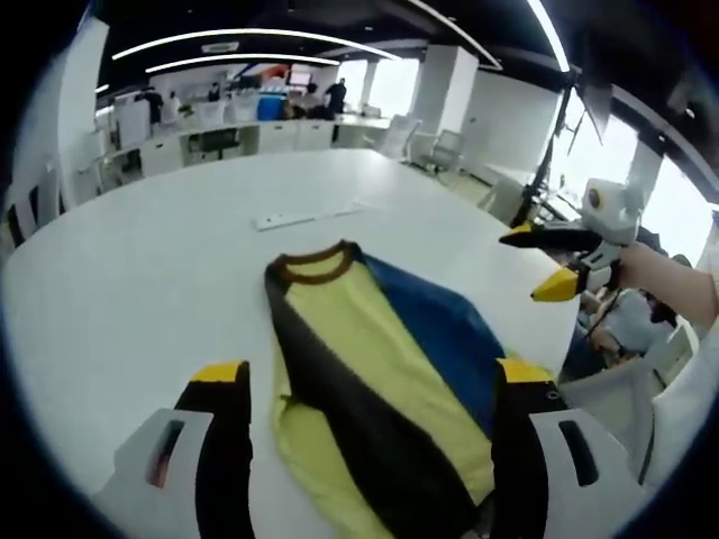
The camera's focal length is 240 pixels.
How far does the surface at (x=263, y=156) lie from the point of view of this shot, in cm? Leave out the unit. 84.7
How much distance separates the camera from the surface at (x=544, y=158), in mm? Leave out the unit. 702
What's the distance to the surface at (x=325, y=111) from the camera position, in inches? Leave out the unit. 88.7
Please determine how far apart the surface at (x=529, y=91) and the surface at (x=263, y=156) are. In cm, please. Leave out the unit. 520.9
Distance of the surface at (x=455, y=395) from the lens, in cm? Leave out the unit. 25.0
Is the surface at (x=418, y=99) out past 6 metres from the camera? no
